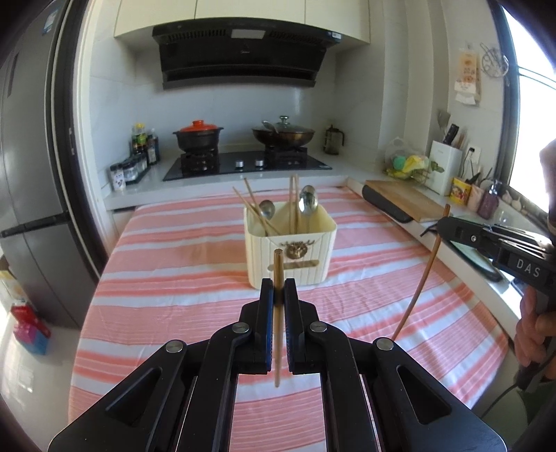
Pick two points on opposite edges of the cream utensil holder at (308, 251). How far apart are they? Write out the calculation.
Real size ≈ 15.5 cm
Edges: (246, 247), (334, 241)
Size in the image = √((334 − 246)² + (247 − 241)²) = 88 px
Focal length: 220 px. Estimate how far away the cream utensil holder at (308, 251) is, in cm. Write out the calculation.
Depth = focal length × real size ÷ size in the image = 220 × 15.5 ÷ 88 = 38.8 cm
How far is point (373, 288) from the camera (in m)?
0.409
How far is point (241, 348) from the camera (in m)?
0.069
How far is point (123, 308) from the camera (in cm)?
32.3
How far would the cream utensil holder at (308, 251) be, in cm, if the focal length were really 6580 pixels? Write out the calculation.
Depth = focal length × real size ÷ size in the image = 6580 × 15.5 ÷ 88 = 1159.0 cm
